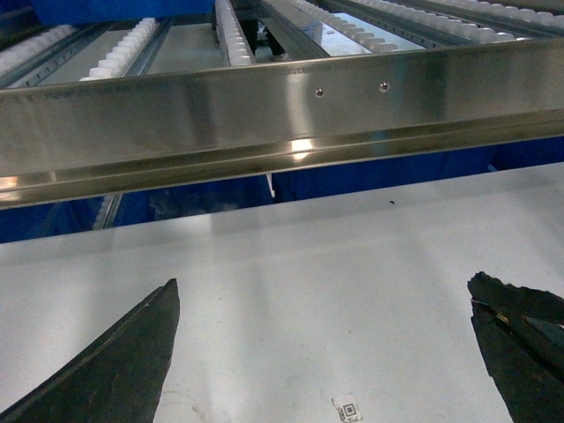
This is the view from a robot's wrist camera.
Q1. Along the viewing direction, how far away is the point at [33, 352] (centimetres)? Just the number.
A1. 29.7

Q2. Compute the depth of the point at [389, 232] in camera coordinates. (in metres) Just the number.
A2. 0.388

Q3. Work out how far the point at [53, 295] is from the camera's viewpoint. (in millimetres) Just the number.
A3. 335

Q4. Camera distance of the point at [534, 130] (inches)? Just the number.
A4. 14.4

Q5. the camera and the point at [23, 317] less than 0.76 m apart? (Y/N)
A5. Y

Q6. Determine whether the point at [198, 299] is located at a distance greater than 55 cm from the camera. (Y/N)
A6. N

